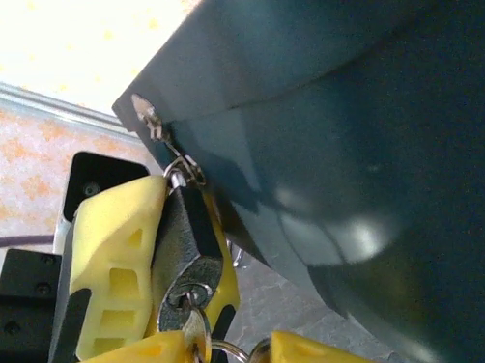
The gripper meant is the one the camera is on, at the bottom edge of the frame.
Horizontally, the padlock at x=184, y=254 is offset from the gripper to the left.
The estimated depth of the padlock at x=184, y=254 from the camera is 4 in.
